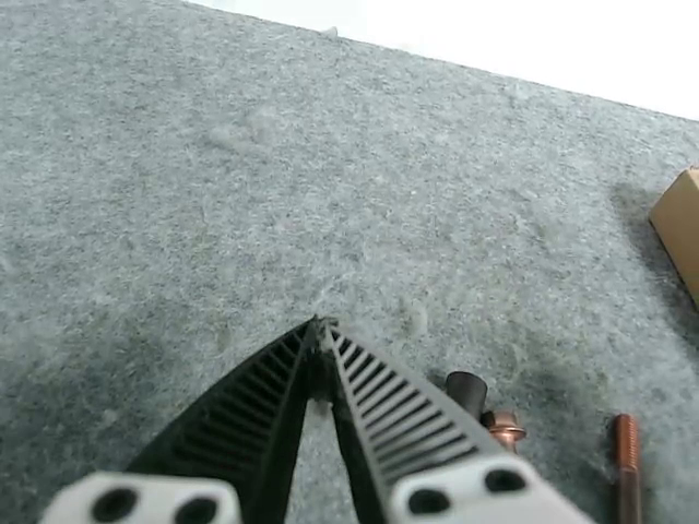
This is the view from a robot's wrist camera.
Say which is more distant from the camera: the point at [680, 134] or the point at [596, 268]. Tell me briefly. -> The point at [680, 134], I'd say.
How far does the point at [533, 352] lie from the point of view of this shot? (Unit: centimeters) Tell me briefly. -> 23.5 cm or so.
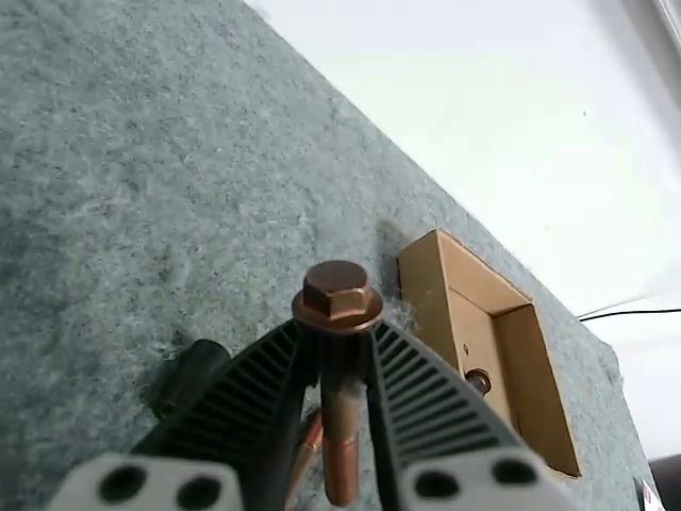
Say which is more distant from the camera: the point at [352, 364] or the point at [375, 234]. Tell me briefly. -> The point at [375, 234], I'd say.
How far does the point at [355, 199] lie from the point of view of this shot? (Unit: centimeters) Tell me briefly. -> 37.0 cm or so.
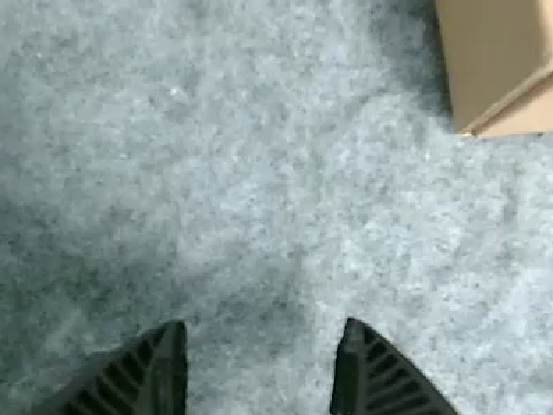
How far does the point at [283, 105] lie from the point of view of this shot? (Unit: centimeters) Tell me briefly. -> 14.2 cm or so.
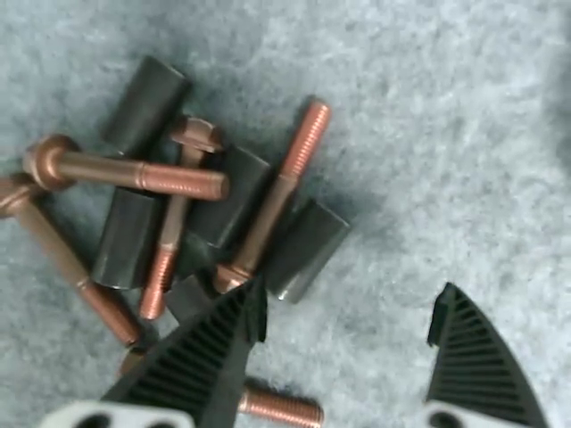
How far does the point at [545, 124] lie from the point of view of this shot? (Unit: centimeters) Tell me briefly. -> 13.7 cm or so.
